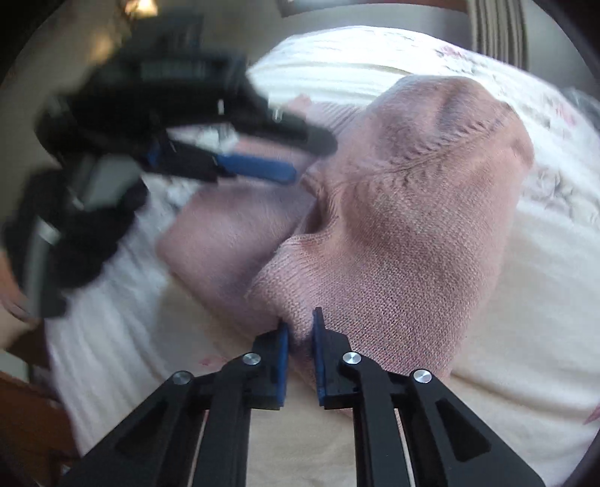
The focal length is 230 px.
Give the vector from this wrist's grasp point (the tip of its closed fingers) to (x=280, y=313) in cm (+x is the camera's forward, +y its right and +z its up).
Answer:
(-1.8, -1.1, 0.8)

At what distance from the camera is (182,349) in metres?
0.177

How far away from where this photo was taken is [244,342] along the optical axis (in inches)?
6.97

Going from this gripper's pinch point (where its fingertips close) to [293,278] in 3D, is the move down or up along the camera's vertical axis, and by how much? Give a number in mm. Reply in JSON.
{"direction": "up", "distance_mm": 24}

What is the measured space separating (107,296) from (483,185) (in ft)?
1.412

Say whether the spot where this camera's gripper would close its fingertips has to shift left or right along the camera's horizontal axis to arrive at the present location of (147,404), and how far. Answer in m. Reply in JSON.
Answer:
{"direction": "left", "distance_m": 0.050}

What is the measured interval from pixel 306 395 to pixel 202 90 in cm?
19.6

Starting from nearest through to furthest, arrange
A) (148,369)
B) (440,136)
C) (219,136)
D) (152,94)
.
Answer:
(152,94), (440,136), (148,369), (219,136)

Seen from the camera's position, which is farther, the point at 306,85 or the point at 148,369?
the point at 306,85

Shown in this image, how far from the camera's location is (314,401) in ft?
0.480

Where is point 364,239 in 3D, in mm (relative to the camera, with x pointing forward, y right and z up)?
(145, 42, 10)

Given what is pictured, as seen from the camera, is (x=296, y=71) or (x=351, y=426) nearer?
(x=351, y=426)

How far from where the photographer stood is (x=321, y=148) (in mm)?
123

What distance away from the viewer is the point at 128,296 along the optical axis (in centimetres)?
22.9

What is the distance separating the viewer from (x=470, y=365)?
4.86 inches

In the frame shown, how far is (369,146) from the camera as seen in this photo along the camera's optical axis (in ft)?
0.495

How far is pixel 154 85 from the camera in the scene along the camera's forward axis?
0.060 m

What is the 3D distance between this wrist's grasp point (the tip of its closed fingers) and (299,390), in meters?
0.070

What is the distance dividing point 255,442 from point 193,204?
9.62 inches

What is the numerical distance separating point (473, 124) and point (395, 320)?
150 millimetres

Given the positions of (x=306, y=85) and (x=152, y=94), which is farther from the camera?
(x=306, y=85)

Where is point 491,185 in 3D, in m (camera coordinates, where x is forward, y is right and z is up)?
(0.115, 0.134, 0.049)

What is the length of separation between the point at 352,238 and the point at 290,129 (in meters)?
0.079

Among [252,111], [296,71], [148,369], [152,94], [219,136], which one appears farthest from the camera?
[296,71]

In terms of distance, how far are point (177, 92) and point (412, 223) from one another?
5.69 inches

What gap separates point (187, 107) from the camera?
0.263 feet

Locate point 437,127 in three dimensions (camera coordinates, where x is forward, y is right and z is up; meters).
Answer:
(0.127, 0.100, 0.093)
